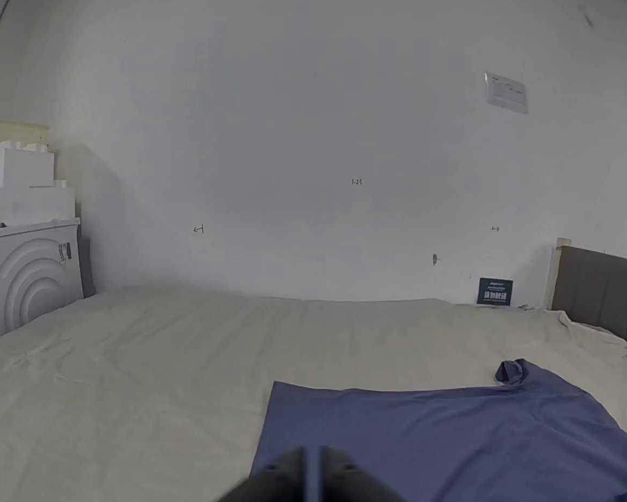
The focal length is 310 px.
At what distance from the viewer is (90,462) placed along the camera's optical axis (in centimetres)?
25.6

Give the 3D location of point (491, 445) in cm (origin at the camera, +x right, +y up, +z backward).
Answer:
(26.1, -26.3, -32.6)

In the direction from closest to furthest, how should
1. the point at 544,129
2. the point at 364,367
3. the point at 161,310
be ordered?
the point at 364,367
the point at 161,310
the point at 544,129

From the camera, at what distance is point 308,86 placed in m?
1.157

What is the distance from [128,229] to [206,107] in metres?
0.639

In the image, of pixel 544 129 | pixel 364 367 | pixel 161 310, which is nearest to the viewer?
pixel 364 367

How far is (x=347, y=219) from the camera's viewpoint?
47.12 inches

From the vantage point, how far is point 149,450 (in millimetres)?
304

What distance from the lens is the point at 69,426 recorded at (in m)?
0.312

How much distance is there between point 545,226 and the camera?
114.2 centimetres

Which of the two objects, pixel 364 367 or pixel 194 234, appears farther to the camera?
pixel 194 234

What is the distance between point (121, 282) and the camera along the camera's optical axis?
1.275 m

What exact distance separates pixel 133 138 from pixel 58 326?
90.2 centimetres

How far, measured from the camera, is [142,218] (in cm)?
124.4

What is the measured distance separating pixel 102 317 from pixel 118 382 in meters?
0.466

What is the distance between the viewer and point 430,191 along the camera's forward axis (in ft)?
3.841

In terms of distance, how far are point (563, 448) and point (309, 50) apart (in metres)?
1.464

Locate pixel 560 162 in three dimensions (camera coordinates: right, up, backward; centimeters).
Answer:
(113.1, 47.8, -110.8)

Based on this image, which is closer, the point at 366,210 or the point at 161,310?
the point at 161,310

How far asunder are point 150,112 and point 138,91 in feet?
0.489

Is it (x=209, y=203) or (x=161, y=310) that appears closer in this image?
(x=161, y=310)

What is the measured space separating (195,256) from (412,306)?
2.947 feet

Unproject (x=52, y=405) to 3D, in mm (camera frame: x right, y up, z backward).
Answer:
(-454, -235, -349)
